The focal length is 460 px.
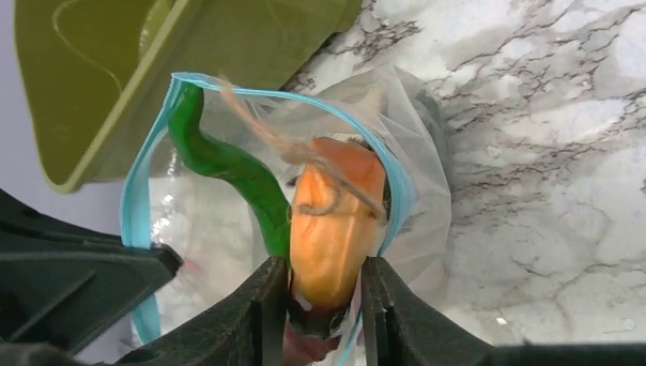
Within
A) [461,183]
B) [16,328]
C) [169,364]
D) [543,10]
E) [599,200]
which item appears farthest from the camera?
[461,183]

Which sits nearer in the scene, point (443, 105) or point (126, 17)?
point (443, 105)

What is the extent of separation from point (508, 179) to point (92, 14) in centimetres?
53.7

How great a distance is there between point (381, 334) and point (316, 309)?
2.24 inches

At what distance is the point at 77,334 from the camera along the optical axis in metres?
0.22

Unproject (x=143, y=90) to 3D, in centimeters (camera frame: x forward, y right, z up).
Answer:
(35.4, -13.2, 6.8)

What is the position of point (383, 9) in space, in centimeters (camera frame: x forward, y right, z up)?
(39.8, 5.2, 14.7)

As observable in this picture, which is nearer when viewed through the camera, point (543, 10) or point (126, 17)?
point (543, 10)

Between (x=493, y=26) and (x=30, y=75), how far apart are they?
19.57 inches

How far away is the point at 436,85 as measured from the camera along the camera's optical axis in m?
0.36

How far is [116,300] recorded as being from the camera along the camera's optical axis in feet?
0.70

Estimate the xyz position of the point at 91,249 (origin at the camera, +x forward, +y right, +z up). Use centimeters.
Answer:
(20.7, -10.2, -3.0)

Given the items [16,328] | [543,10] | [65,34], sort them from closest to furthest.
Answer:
[16,328] < [543,10] < [65,34]

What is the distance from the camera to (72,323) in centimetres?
21.7

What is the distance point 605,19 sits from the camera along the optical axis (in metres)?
0.28

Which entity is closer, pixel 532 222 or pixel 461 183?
pixel 532 222

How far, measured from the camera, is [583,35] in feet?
0.95

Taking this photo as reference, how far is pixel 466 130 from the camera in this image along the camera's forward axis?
13.57 inches

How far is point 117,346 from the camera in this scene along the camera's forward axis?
0.78m

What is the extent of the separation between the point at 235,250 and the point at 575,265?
1.203ft

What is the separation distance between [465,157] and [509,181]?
38mm

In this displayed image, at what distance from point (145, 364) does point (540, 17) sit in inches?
12.78

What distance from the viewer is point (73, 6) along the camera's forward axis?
577 mm
